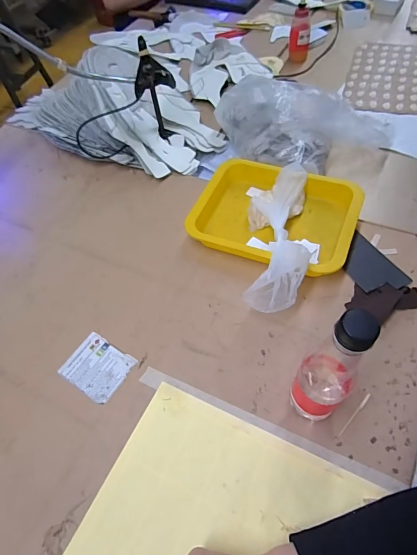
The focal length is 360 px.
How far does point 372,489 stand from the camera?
0.383 m

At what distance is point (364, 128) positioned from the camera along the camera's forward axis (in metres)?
0.684

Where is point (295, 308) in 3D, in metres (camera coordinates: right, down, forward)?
(0.128, 0.046, 0.518)

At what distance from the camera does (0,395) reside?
1.593 feet

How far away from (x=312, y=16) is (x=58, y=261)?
103.7 centimetres

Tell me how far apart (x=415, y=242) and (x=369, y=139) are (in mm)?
255

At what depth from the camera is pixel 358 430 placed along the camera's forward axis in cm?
42.0

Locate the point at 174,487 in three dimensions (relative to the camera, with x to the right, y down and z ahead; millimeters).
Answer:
(-39, 243, 403)

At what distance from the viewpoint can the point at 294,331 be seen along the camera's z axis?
50.1 centimetres

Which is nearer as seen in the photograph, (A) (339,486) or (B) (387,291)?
(A) (339,486)

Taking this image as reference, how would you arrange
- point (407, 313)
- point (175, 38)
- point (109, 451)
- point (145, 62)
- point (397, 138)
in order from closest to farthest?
1. point (109, 451)
2. point (407, 313)
3. point (145, 62)
4. point (397, 138)
5. point (175, 38)

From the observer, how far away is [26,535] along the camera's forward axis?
0.393m

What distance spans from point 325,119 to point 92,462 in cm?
67.1

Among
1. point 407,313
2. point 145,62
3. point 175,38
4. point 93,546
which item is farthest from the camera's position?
point 175,38

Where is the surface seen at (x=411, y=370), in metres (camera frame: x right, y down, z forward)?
(0.263, 0.122, 0.450)

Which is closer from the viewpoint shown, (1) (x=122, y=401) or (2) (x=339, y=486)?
(2) (x=339, y=486)

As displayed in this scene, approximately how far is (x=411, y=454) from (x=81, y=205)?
652mm

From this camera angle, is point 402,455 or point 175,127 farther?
point 175,127

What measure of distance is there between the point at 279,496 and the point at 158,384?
200 millimetres

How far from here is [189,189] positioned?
2.230ft

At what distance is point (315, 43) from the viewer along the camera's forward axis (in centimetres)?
98.8

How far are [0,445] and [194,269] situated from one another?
35.2cm

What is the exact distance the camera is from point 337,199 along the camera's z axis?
1.974ft
